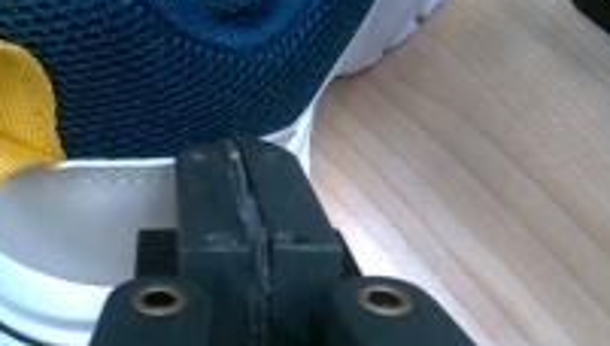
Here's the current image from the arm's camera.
Prompt: i need the depth for point (x=147, y=98)
[millimeters]
Response: approximately 88 millimeters

Prompt: the depth at point (x=453, y=10), in millimeters?
Response: approximately 210 millimeters

Prompt: i need the depth for point (x=544, y=226)
[millimeters]
Response: approximately 176 millimeters

Prompt: Along the viewing direction, how far away is point (x=408, y=107), in millimeters?
Response: approximately 192 millimeters

Prompt: How far away from the viewer does point (x=195, y=83) sit, in millimeters?
Response: approximately 91 millimeters

Prompt: Which of point (x=180, y=37) and point (x=572, y=89) is the camera farther from?
Response: point (x=572, y=89)

